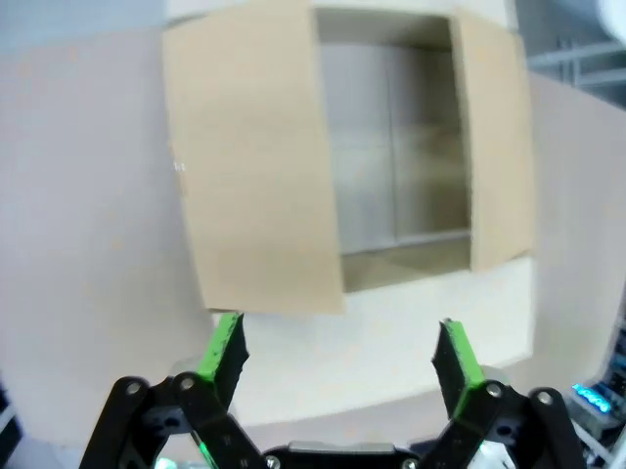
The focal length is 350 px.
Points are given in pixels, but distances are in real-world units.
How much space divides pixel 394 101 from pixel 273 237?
0.794ft

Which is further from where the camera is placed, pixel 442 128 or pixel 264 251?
pixel 442 128

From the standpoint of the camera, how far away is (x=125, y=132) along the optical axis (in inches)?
13.66

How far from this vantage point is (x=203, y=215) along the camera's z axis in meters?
0.274

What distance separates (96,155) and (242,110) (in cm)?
21.8

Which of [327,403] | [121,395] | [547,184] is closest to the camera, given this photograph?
[121,395]

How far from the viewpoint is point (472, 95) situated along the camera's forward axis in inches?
10.38

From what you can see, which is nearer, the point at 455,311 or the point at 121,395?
the point at 121,395

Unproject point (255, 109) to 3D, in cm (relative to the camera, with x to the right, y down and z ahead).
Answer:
(-4.1, -9.4, 24.3)

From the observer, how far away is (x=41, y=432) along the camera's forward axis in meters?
0.392

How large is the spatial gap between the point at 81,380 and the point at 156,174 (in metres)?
0.306

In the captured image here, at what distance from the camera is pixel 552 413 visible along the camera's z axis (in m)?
0.079

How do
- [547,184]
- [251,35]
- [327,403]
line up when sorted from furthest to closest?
[547,184], [327,403], [251,35]

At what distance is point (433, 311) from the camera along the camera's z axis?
33.7cm

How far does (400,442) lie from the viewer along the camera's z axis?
49.5 centimetres

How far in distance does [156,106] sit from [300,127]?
209mm

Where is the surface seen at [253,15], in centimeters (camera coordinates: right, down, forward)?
(-4.5, -16.9, 22.8)

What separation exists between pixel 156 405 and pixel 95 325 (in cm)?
36.9

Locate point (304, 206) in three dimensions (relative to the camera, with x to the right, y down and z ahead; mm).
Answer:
(-6, -24, 254)

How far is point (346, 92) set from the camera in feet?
1.248

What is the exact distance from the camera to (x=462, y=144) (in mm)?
416

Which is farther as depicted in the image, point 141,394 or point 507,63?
point 507,63

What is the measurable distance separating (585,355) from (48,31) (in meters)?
1.061
